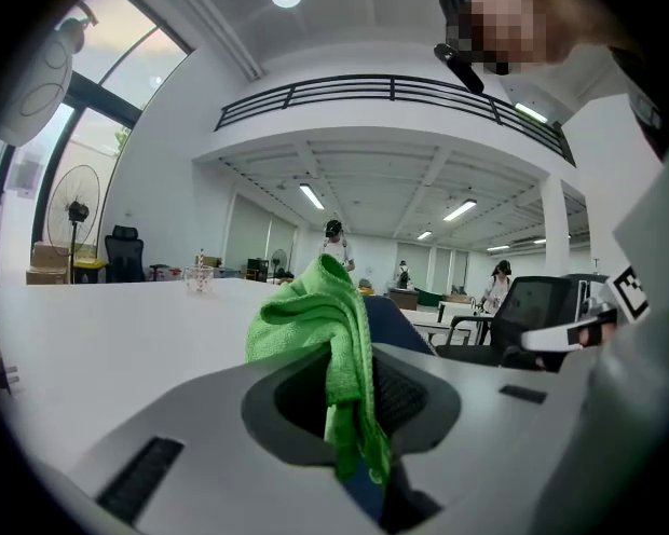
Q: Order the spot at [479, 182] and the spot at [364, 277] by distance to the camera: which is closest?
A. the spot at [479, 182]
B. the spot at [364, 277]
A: A
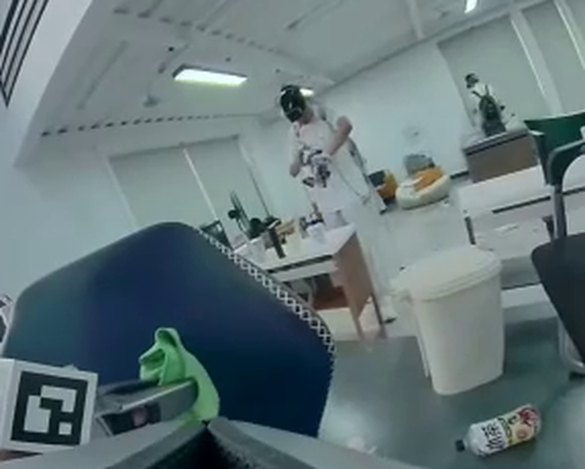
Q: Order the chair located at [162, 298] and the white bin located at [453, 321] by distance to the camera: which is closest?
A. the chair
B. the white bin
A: A
